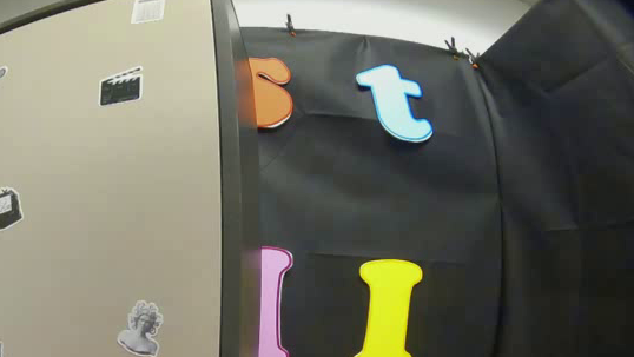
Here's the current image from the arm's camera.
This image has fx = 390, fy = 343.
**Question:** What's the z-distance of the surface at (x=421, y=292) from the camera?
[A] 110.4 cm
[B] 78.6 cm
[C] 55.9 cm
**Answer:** B

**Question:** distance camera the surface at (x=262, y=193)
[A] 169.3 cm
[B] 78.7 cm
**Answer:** B

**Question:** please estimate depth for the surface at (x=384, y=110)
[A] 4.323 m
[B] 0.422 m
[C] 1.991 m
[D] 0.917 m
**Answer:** D

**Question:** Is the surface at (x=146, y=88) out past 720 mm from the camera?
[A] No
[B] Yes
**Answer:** A

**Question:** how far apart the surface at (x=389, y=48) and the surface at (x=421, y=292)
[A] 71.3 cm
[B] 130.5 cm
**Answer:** A

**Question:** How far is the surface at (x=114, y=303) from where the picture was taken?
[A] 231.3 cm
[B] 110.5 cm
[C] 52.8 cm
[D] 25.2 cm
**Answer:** D

